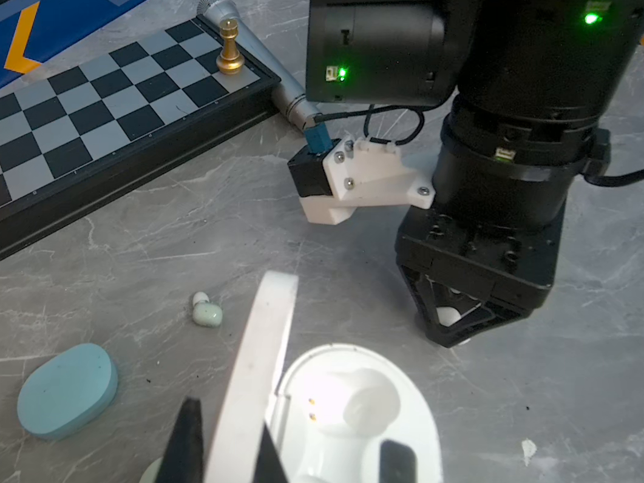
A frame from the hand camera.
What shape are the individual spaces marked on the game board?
The spaces on the board are square.
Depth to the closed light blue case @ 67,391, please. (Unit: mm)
232 mm
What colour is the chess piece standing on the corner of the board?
The chess piece is gold.
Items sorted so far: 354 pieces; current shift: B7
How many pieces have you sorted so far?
I have sorted 354 pieces so far.
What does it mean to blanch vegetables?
Boil them briefly, then cool them in ice water.
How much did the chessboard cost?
I can't tell what the chessboard cost from a photo.
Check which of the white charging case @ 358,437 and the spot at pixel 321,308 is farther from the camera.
The spot at pixel 321,308
